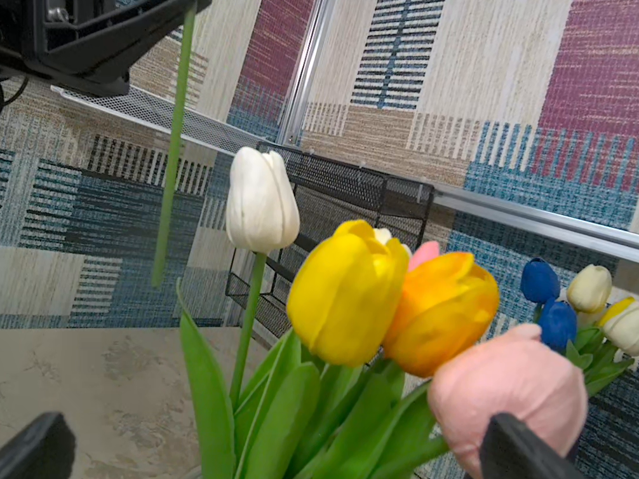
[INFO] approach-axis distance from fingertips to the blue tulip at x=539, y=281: 29 centimeters
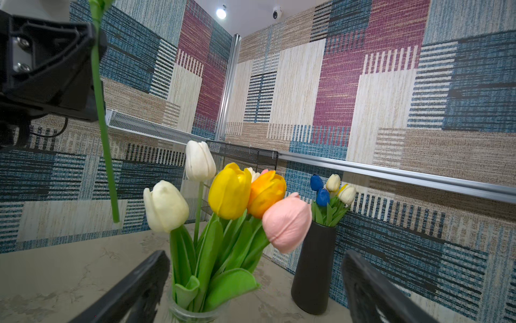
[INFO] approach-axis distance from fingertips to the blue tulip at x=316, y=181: 35 centimeters
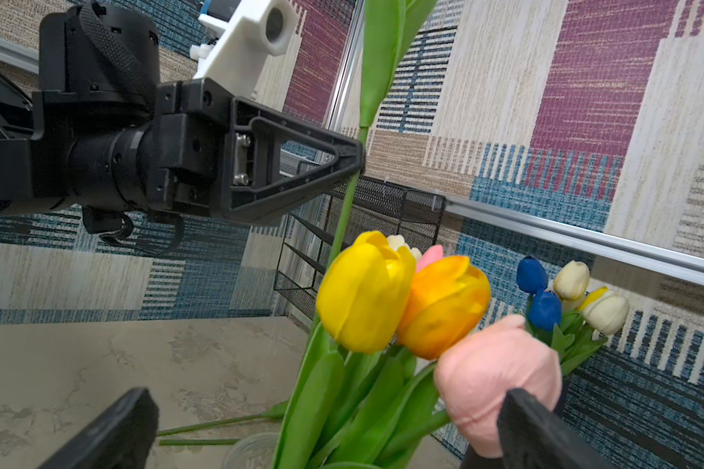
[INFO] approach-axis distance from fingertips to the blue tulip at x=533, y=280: 29 centimeters
